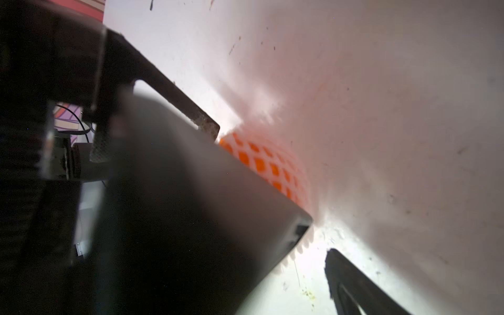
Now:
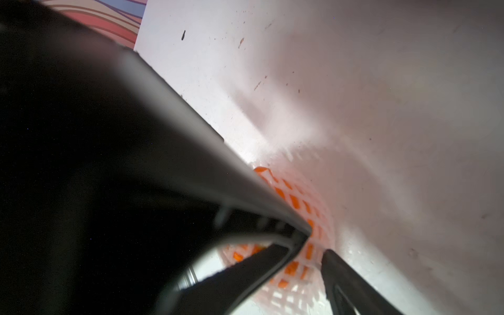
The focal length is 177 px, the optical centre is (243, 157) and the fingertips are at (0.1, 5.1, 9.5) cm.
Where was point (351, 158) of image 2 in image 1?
[329, 112]
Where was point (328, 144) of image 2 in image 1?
[306, 101]
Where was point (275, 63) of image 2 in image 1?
[250, 22]
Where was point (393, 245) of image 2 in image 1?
[372, 195]
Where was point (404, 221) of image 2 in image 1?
[383, 170]
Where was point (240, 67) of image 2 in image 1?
[213, 31]
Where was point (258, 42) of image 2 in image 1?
[230, 1]
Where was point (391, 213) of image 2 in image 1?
[370, 164]
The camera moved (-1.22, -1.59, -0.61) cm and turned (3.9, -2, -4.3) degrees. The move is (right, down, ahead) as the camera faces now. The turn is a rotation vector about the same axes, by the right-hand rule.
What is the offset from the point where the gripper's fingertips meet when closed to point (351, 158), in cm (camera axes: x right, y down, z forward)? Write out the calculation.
Same point in image 1: (329, 112)
Lens distortion: small, but non-square pixels can throw off triangulation
Depth by eye ≈ 12.3 cm
Right of the camera = (x - centre x) · depth / focal length = (351 - 243) · 12.3 / 177 = 7.5 cm
Down from the camera = (y - centre y) · depth / focal length = (158 - 157) · 12.3 / 177 = 0.1 cm
Offset = (right, down, depth) - fingertips = (7.5, 0.1, 12.3) - (0.1, 5.1, 9.5) = (7.4, -5.0, 2.8) cm
Is that point where the fingertips would close? no
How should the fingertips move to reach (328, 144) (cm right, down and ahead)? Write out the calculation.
Same point in image 1: (306, 101)
Lens distortion: small, but non-square pixels can throw off triangulation
Depth by eye ≈ 13.2 cm
Right of the camera = (x - centre x) · depth / focal length = (328 - 243) · 13.2 / 177 = 6.3 cm
Down from the camera = (y - centre y) · depth / focal length = (144 - 157) · 13.2 / 177 = -1.0 cm
Offset = (right, down, depth) - fingertips = (6.3, -1.0, 13.2) - (0.1, 5.1, 9.5) = (6.2, -6.1, 3.7) cm
Is that point where the fingertips would close? no
